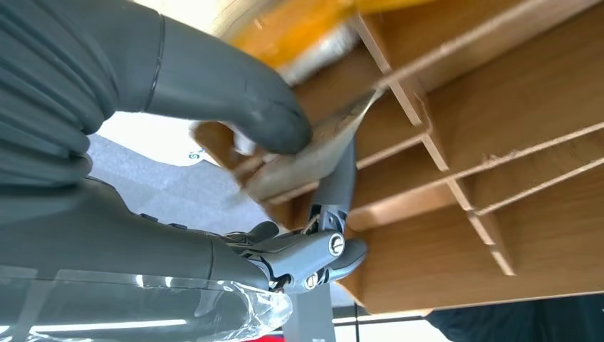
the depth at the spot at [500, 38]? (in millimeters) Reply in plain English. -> It's roughly 140 mm from the lens.
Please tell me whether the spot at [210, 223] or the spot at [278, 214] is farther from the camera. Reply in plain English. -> Farther: the spot at [210, 223]
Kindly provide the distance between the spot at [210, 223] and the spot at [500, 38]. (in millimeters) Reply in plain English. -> 2684 mm or so.
